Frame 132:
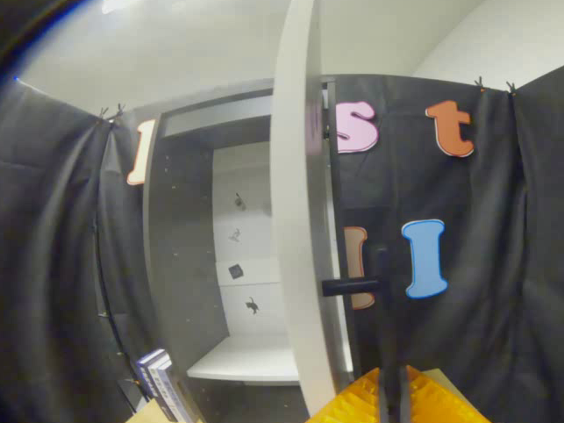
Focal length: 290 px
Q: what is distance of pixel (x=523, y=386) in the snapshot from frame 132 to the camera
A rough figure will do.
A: Close to 659 mm.
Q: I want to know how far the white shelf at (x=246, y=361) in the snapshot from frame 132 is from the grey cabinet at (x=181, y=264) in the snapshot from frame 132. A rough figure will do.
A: Straight line: 281 mm.
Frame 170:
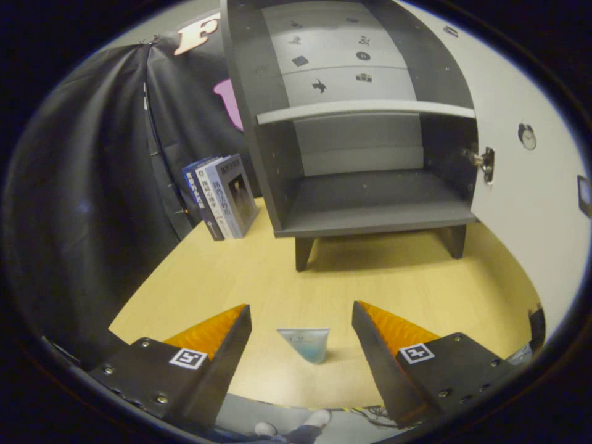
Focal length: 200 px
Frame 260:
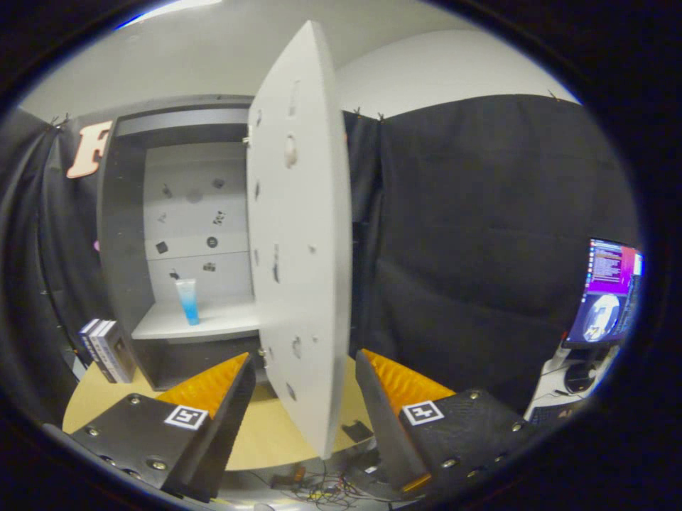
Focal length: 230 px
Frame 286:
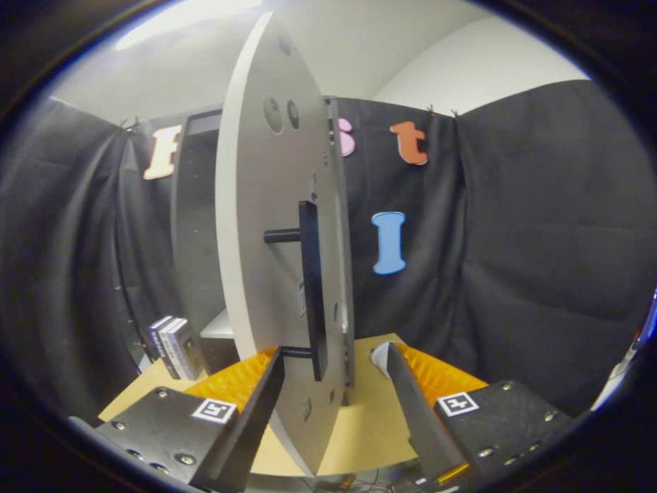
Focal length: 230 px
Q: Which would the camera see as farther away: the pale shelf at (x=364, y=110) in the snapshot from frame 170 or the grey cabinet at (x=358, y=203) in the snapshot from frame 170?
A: The grey cabinet is the farther one.
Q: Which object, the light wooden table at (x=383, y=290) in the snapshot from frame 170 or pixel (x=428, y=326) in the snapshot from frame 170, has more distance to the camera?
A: Farther: the light wooden table at (x=383, y=290) in the snapshot from frame 170
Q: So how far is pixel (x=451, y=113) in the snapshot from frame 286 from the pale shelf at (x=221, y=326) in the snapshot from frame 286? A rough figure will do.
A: About 1628 mm, straight-line.
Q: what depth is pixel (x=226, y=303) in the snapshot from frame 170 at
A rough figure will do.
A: Close to 373 mm.
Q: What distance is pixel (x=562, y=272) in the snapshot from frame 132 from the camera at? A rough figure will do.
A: 610 mm or so.
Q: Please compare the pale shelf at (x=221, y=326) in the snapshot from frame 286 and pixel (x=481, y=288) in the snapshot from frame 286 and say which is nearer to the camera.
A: It's the pale shelf at (x=221, y=326) in the snapshot from frame 286.
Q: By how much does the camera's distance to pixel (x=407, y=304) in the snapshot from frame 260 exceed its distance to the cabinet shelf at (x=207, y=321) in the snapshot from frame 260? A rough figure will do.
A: Pixel (x=407, y=304) in the snapshot from frame 260 is farther by 679 mm.
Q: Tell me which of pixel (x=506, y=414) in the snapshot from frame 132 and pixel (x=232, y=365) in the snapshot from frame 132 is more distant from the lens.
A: Looks like pixel (x=506, y=414) in the snapshot from frame 132.
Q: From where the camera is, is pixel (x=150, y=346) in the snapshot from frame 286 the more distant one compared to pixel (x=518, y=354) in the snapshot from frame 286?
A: yes
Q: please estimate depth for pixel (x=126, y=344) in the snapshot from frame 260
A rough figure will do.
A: Its depth is about 330 mm.
